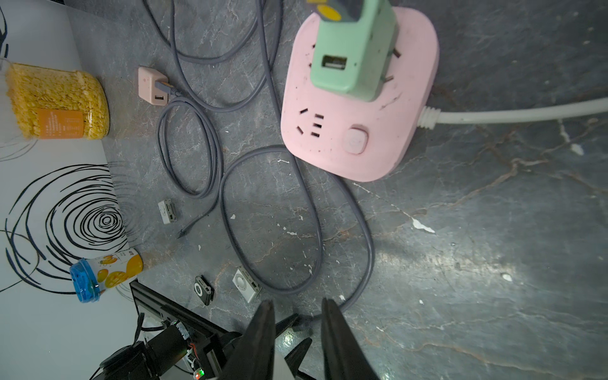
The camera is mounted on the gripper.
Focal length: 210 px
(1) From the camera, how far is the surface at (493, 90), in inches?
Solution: About 4.9 in from the camera.
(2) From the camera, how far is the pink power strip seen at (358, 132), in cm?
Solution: The depth is 13.9 cm.
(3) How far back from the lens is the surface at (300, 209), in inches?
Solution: The surface at (300, 209) sits about 8.7 in away.
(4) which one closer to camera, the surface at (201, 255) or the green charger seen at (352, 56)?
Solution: The green charger seen at (352, 56), I think.
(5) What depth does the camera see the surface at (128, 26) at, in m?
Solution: Around 0.350 m.
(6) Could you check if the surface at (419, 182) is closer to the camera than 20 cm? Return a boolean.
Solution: True
